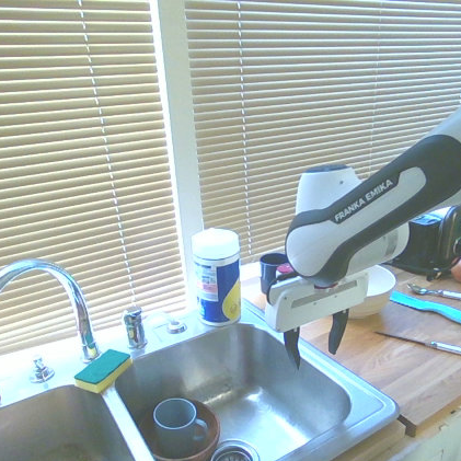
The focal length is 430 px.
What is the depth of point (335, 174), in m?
0.617
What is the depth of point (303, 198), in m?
0.645
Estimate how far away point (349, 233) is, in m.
0.494
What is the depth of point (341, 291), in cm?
73.7
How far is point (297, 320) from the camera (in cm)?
70.9
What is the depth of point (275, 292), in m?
0.683
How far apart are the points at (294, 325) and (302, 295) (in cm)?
5.5
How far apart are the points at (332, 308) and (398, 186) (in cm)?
33.9
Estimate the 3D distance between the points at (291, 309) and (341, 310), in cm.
12.0
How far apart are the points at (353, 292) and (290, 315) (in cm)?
13.2
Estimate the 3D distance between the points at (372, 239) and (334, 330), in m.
0.344
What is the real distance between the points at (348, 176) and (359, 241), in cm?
16.7
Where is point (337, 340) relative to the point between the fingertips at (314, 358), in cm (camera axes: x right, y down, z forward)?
4.1, -3.5, -0.4
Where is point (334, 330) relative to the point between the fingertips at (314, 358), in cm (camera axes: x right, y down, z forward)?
3.5, -5.3, -0.5
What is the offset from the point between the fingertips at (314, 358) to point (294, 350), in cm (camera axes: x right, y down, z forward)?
-4.5, -2.4, -4.8
